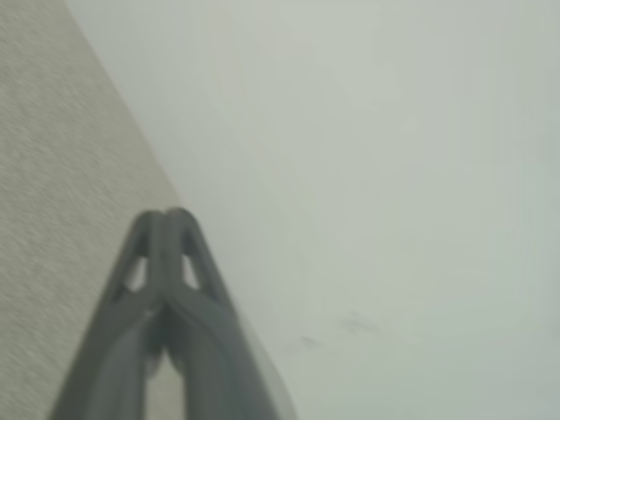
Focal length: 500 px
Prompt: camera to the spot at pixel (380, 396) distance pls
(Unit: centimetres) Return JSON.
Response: {"result_cm": 109.5}

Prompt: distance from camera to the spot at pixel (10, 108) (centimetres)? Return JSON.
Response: {"result_cm": 23.6}

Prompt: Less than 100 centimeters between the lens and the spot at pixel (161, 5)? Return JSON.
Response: {"result": true}

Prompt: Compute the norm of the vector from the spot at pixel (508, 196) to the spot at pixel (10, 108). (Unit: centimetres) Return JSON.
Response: {"result_cm": 71.8}

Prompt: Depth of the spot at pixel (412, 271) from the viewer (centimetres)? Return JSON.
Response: {"result_cm": 87.1}

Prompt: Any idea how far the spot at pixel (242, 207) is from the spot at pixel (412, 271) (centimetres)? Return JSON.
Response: {"result_cm": 30.9}

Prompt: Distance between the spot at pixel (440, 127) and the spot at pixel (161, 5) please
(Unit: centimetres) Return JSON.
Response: {"result_cm": 39.5}

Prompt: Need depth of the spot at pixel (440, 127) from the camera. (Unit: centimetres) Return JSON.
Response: {"result_cm": 70.1}

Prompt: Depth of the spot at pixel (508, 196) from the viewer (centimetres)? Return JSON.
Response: {"result_cm": 78.3}

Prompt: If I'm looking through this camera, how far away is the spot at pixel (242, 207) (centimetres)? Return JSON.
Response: {"result_cm": 76.3}

